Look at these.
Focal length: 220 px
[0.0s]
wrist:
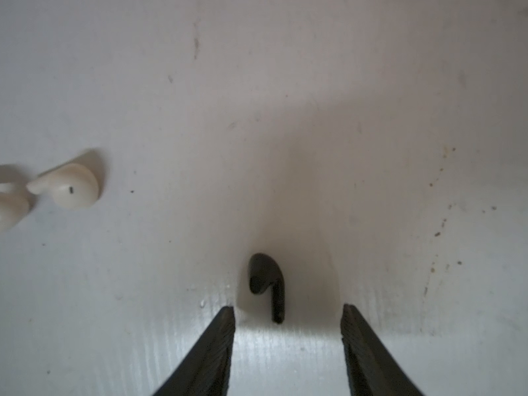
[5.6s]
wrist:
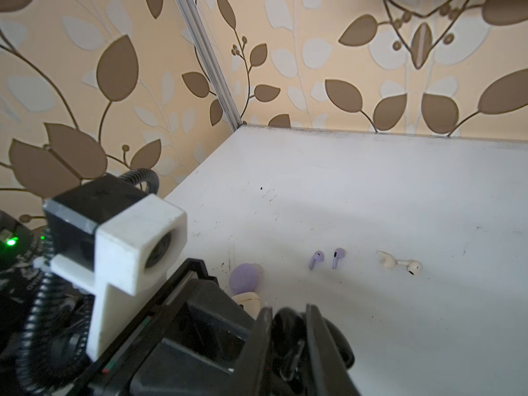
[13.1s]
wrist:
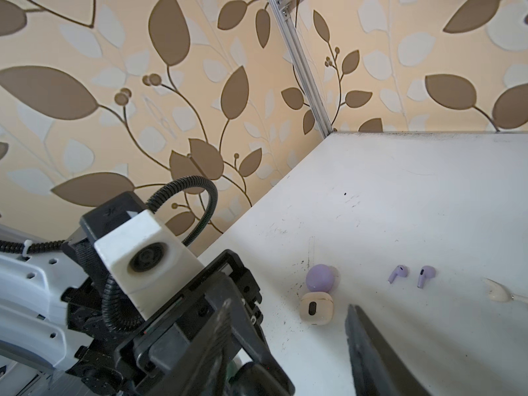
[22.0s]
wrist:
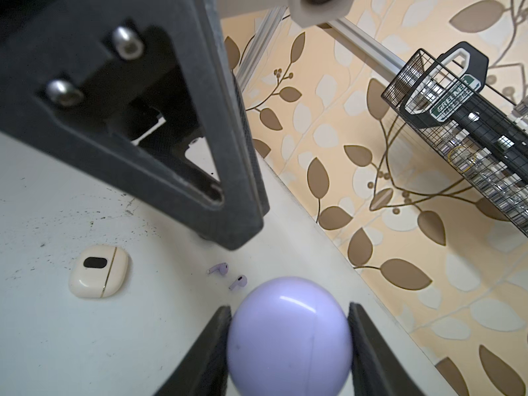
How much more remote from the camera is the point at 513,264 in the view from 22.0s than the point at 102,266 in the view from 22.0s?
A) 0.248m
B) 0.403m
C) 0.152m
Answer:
C
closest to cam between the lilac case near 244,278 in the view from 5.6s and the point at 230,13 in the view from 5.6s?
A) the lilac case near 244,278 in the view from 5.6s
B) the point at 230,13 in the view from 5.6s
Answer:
A
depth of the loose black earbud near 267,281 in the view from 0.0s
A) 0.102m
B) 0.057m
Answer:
A
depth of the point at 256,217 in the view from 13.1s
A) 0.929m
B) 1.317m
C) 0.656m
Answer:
C
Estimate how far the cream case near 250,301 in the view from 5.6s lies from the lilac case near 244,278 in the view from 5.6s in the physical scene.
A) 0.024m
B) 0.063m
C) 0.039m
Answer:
C
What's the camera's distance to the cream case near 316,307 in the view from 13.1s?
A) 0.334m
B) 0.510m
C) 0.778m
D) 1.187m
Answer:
A
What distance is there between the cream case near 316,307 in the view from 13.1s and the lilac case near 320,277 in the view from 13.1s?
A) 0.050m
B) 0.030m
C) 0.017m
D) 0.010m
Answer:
A
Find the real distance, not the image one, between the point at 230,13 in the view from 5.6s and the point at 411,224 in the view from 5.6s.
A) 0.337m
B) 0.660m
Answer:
B
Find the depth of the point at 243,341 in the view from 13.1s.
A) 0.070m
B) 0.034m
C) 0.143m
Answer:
C
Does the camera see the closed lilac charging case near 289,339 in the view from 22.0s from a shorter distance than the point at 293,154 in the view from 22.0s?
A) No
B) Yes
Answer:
B
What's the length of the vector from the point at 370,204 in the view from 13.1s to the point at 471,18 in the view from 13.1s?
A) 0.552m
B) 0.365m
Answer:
B
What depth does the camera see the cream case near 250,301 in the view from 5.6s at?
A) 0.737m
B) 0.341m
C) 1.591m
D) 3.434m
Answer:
B
